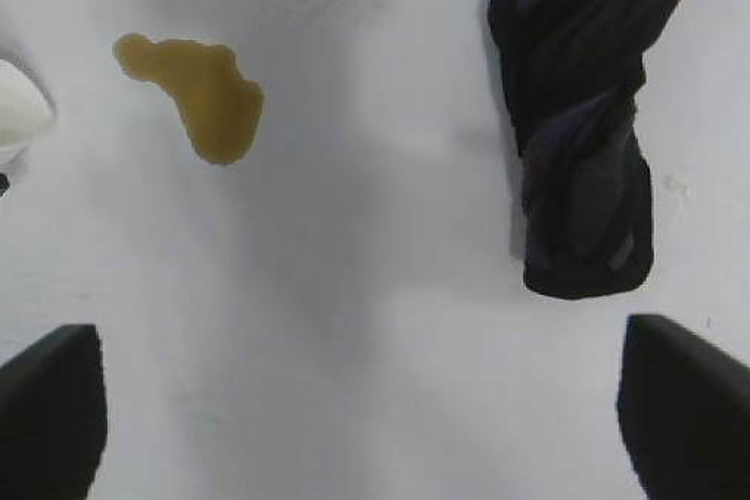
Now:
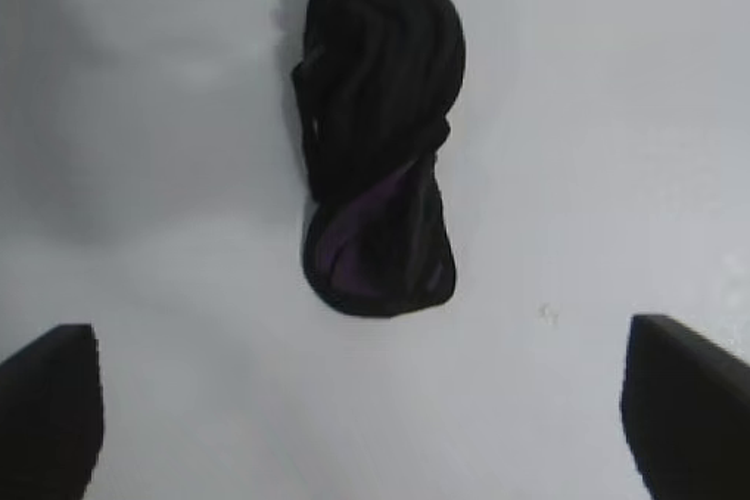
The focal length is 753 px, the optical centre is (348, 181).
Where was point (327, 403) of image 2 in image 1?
[436, 294]
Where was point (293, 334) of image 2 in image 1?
[398, 223]
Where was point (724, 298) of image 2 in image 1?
out of view
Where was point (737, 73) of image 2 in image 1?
out of view
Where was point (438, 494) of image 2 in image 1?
[560, 394]
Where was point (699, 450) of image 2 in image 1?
on the gripper
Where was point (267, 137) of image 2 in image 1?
[360, 25]
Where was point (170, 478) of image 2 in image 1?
[292, 371]
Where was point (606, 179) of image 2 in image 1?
[737, 19]
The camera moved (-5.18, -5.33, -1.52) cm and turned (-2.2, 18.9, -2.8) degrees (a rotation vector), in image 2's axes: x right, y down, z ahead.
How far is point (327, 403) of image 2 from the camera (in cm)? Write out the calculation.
In image 1: (436, 294)
Lens distortion: small
Corrected for the turn = (436, 294) rotated by (2.2, -18.9, 2.8) degrees = (180, 264)
Shift in x = 180 - 327 = -147 px
Pixels from centre = 180 - 348 = -168 px
Depth = (focal length * move right - pixels from centre * move ahead) / shift = (753 * (-5.18) - (-168) * (-1.52)) / (-147) = (-3900.54 - 255.36) / (-147) = -4155.9 / (-147) = 28.3 cm
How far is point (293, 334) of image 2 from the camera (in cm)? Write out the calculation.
In image 1: (398, 223)
Lens distortion: small
Corrected for the turn = (398, 223) rotated by (2.2, -18.9, 2.8) degrees = (143, 191)
Shift in x = 143 - 293 = -150 px
Pixels from centre = 143 - 348 = -205 px
Depth = (focal length * move right - pixels from centre * move ahead) / shift = (753 * (-5.18) - (-205) * (-1.52)) / (-150) = (-3900.54 - 311.6) / (-150) = -4212.14 / (-150) = 28.1 cm
